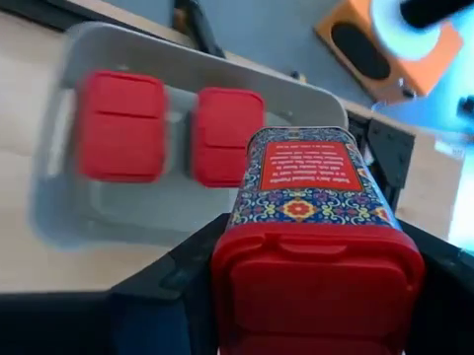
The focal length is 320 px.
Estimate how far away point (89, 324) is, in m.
0.037
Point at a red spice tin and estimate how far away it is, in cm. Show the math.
Position in the image: (318, 266)
Edges: (219, 241), (412, 241)
Size in pixels = 412 - 219 = 193 px
Physical size ≈ 4.1 cm
Distance from the camera = focal length · physical size / size in pixels = 320 · 4.1 / 193 = 6.8 cm
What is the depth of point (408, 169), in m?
0.345
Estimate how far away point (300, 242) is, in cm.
6.7
